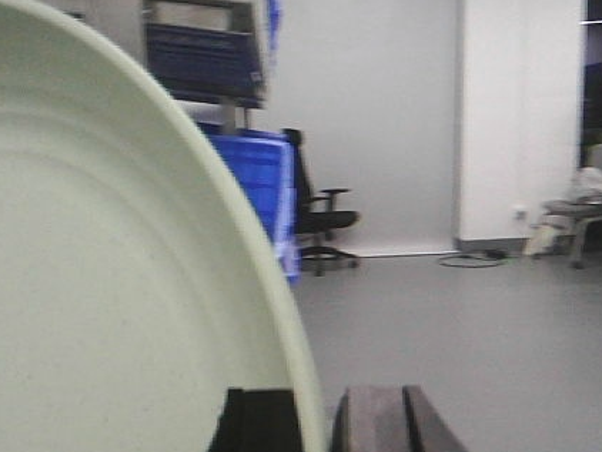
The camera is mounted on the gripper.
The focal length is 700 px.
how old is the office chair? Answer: can't tell the chair's age from this photo.
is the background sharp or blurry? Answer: a bit blurry
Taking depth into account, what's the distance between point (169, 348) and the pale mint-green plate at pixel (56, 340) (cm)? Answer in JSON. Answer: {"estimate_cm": 2.9}
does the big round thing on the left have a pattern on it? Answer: no, its surface looks plain and smooth.
